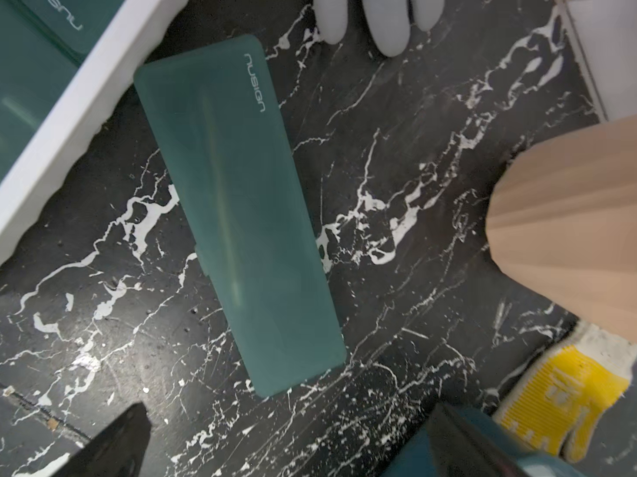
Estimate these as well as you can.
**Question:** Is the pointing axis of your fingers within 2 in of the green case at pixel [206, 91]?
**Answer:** No

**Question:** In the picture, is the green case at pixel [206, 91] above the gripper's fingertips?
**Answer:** Yes

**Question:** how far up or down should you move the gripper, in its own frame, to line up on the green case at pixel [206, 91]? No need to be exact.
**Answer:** Up by 9 cm

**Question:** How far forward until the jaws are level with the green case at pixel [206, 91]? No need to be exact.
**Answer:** 11 cm

